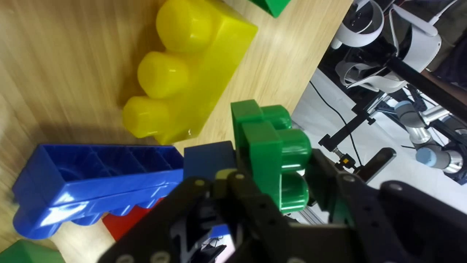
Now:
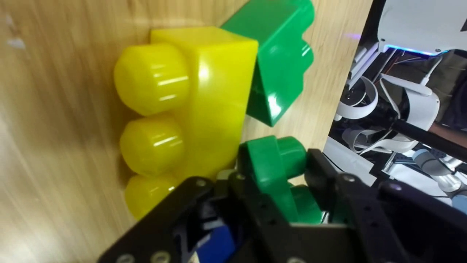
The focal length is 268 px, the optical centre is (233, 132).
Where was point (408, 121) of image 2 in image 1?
[404, 60]
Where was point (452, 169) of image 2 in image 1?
[427, 123]
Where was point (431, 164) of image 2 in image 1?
[409, 116]
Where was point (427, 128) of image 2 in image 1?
[420, 70]
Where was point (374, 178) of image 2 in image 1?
[355, 115]
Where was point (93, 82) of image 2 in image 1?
out of view
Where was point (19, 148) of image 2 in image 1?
out of view
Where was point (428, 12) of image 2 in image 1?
out of view
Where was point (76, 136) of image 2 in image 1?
out of view
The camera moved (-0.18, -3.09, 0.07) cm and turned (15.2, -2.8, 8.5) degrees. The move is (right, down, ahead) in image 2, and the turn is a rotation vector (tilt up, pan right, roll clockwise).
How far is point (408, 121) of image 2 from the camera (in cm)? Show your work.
Match in image 1: (404, 60)
Lens distortion: small
Corrected for the turn = (404, 60) rotated by (-15.2, 2.8, -8.5) degrees = (407, 107)
Parallax in y = 107 - 121 = -14 px
Pixels from centre = 107 - 132 = -25 px
Depth = (focal length * move down - pixels from centre * move ahead) / parallax = (268 * (-3.09) - (-25) * 0.07) / (-14) = (-828.12 - (-1.75)) / (-14) = -826.37 / (-14) = 59.0 cm
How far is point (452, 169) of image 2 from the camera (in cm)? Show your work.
Match in image 1: (427, 123)
Lens distortion: small
Corrected for the turn = (427, 123) rotated by (-15.2, 2.8, -8.5) degrees = (452, 164)
Parallax in y = 164 - 169 = -5 px, too small to triangulate
Estimated depth: about 182.5 cm
